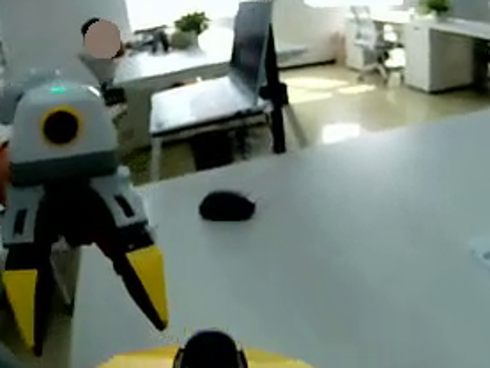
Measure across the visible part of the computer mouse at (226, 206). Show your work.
Actual size ≈ 9.7 cm
Edges: (199, 206), (255, 206)
Size in pixels = 255 − 199 = 56 px
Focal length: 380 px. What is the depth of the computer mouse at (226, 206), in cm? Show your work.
Distance from the camera = focal length × actual size ÷ size in pixels = 380 × 9.7 ÷ 56 = 65.8 cm
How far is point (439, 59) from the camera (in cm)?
323.1
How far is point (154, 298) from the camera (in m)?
0.213
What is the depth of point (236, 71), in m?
1.024
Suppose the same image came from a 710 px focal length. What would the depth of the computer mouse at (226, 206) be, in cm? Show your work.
Distance from the camera = focal length × actual size ÷ size in pixels = 710 × 9.7 ÷ 56 = 123.0 cm
